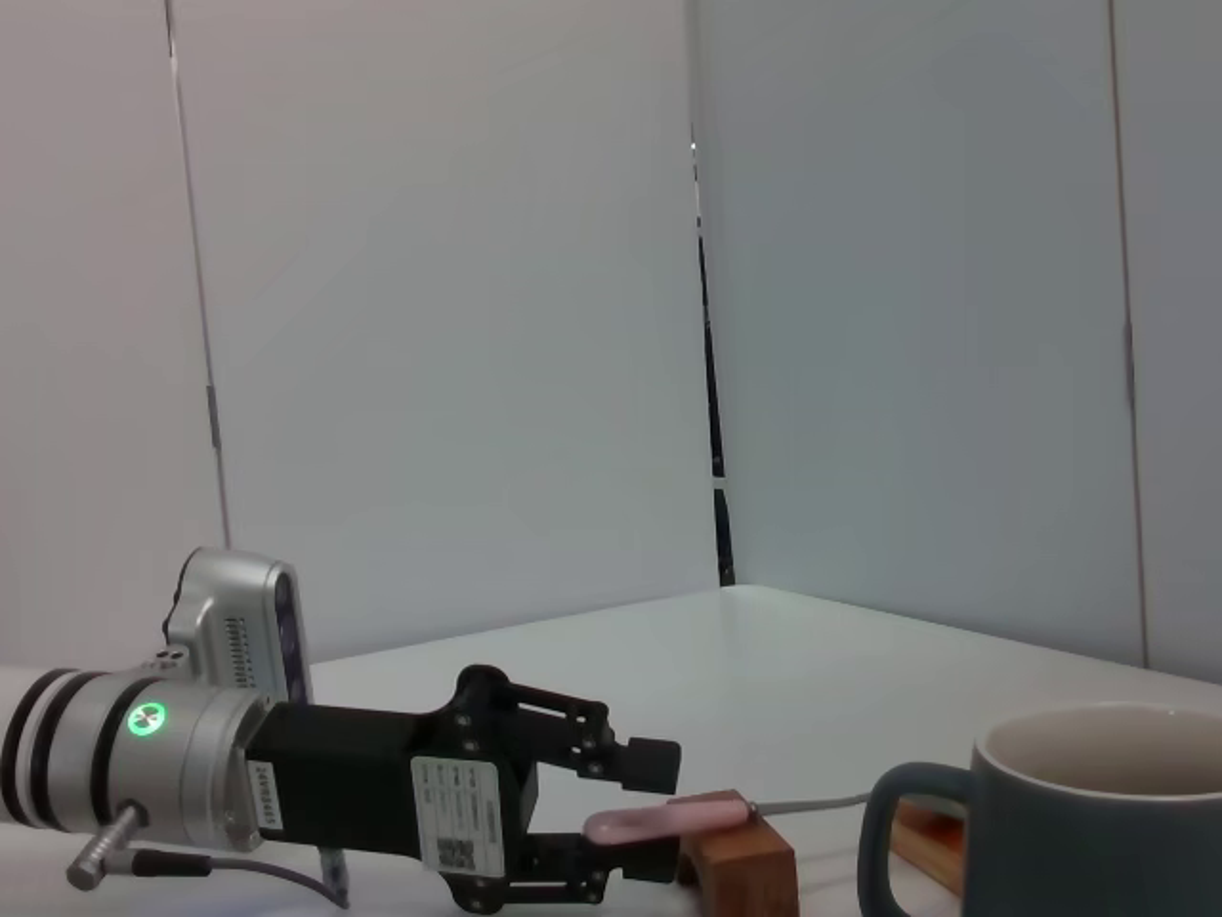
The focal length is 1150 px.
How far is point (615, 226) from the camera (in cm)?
97.2
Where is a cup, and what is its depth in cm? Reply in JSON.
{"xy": [1093, 803], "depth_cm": 26.4}
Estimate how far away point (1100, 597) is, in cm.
69.2
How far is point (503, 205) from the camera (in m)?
0.926
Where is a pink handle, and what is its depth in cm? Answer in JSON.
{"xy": [631, 826], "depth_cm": 40.6}
